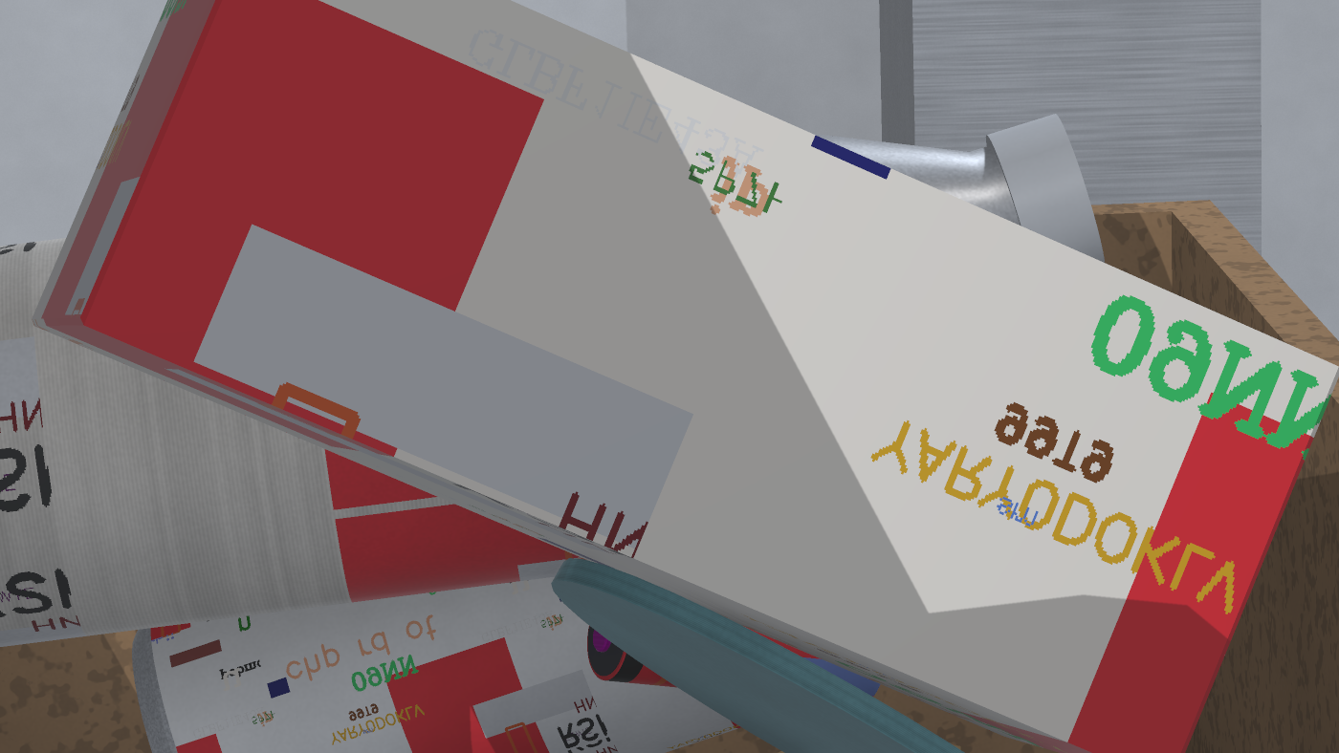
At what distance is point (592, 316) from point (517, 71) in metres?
0.04

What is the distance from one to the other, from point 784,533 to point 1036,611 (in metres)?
0.04

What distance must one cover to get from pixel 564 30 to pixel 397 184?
3.2 cm

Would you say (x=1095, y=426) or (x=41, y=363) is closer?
(x=1095, y=426)

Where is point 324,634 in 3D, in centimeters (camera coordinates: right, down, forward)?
(-5.9, 4.4, 92.3)

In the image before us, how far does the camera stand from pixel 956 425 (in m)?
0.75

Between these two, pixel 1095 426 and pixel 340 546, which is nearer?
pixel 1095 426

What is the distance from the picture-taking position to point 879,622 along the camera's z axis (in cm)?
75.0

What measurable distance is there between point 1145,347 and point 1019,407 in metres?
0.02

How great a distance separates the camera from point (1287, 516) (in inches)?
36.44

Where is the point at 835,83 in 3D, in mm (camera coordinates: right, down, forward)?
(95, -168, 3089)

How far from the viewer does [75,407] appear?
86.3 centimetres

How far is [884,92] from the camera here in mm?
2878

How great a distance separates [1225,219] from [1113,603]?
276 mm

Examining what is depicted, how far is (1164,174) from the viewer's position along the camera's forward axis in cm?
238.2

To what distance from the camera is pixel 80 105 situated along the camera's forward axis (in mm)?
3080

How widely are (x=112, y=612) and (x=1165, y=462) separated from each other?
203mm

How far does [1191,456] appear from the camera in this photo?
758 millimetres

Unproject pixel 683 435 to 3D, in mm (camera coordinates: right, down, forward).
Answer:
(2, 8, 745)

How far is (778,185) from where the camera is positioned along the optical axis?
747mm

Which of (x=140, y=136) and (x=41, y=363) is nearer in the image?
(x=140, y=136)
